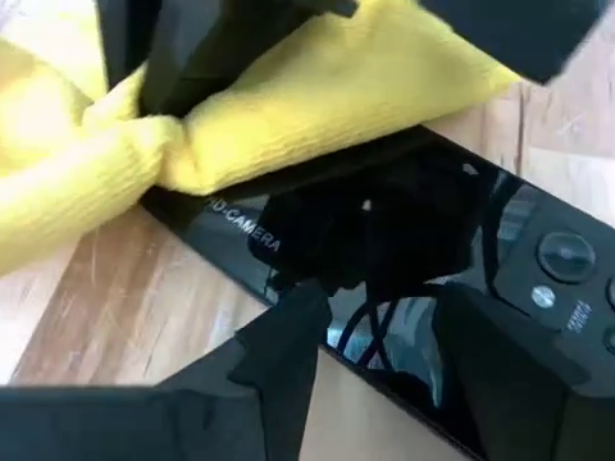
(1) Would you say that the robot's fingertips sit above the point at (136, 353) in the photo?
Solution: Yes.
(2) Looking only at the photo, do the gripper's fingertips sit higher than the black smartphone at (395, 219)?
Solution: No.
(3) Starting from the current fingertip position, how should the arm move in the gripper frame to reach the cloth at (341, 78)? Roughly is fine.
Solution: Left by 13 mm; up by 57 mm; forward by 38 mm.
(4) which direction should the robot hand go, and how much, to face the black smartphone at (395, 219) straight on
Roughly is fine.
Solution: Right by 3 mm; up by 18 mm.
